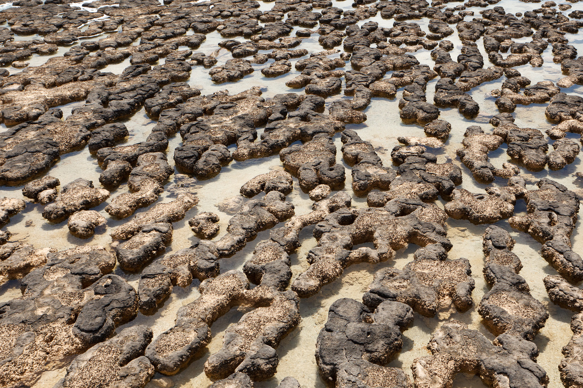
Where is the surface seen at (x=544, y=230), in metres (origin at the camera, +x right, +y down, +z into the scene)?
(2.79, 0.41, 4.73)

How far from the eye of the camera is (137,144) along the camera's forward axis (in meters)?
7.17

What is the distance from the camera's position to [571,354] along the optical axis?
345 cm

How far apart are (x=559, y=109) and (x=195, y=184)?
5.95m

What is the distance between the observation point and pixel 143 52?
11211mm

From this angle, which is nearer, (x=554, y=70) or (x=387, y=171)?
(x=387, y=171)

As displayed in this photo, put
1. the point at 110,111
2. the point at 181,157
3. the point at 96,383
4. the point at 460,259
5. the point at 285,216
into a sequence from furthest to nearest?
the point at 110,111 → the point at 181,157 → the point at 285,216 → the point at 460,259 → the point at 96,383

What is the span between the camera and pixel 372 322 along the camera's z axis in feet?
13.0

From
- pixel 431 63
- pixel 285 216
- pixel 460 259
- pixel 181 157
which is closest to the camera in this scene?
pixel 460 259

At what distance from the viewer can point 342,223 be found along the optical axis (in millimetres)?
5275

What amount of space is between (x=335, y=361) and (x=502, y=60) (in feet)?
27.3

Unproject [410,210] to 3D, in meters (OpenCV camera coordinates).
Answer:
(1.43, 0.20, 5.33)

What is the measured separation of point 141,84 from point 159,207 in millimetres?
4322

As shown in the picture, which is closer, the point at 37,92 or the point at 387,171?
the point at 387,171

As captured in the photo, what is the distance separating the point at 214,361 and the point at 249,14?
1252 cm

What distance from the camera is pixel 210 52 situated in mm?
11451

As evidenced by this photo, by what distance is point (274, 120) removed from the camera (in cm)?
772

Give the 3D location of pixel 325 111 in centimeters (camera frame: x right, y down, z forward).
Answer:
(64, -150, 818)

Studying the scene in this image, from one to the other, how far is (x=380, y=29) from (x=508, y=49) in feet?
11.5

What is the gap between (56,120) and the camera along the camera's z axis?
26.8ft

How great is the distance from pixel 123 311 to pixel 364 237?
8.15 feet

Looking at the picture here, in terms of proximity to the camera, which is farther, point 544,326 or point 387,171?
point 387,171

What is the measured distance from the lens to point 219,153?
6783mm
